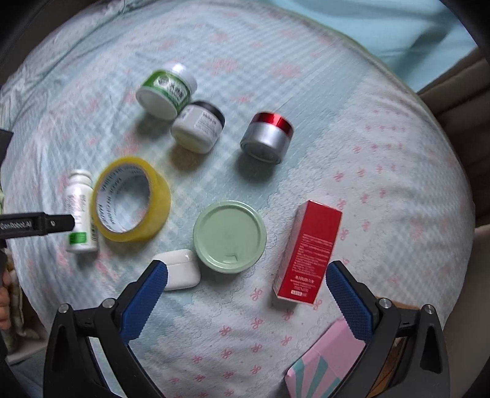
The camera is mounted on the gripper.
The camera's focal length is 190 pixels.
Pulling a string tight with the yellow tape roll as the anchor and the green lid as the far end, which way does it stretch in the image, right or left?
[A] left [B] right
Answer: B
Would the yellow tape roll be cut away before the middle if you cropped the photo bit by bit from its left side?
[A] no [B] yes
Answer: B
